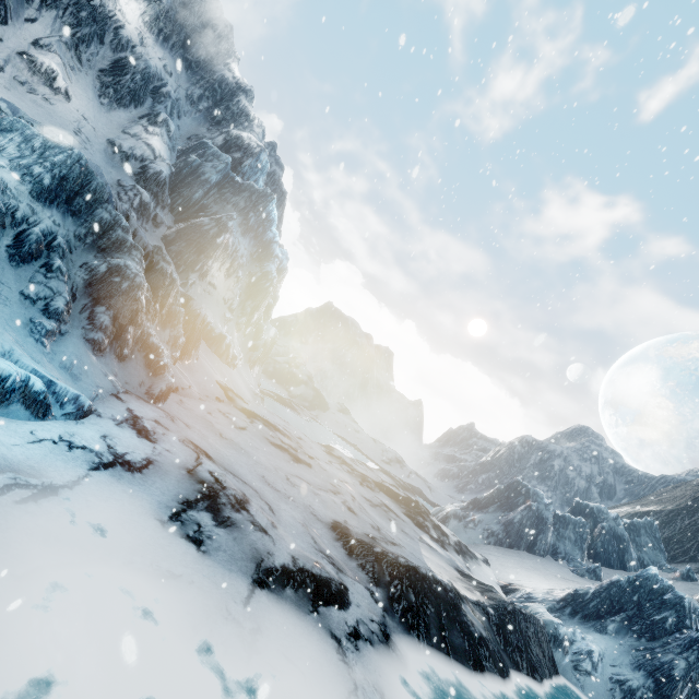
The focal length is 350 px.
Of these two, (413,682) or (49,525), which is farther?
(413,682)

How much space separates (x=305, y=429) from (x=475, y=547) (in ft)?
58.5

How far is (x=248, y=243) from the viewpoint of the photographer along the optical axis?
93.7 feet

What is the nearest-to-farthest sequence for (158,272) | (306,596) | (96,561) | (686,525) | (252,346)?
(96,561)
(306,596)
(158,272)
(252,346)
(686,525)

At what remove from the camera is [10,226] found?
8602 mm

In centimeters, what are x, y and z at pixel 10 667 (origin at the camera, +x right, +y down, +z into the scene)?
(-318, 298, 328)

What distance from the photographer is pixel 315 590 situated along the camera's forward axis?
7191 mm

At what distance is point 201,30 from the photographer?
3192 centimetres

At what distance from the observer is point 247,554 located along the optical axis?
22.5ft

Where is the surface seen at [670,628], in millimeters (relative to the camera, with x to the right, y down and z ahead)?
(15048, 13099, 16406)

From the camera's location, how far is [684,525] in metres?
32.9

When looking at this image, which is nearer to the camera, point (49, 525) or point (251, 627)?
point (49, 525)

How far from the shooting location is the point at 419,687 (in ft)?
23.1

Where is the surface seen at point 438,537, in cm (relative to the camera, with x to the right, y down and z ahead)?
(512, 1084, 2011)

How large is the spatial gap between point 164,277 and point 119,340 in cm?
406

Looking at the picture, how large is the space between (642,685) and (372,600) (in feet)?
48.3

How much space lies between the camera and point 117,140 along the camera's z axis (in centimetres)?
2094

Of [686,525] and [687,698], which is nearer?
[687,698]

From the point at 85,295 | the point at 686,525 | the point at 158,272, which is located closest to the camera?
the point at 85,295

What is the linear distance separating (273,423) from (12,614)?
601 inches

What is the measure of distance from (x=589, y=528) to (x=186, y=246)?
40.1m

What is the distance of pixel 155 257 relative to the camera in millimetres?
13633

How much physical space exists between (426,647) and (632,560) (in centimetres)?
3238
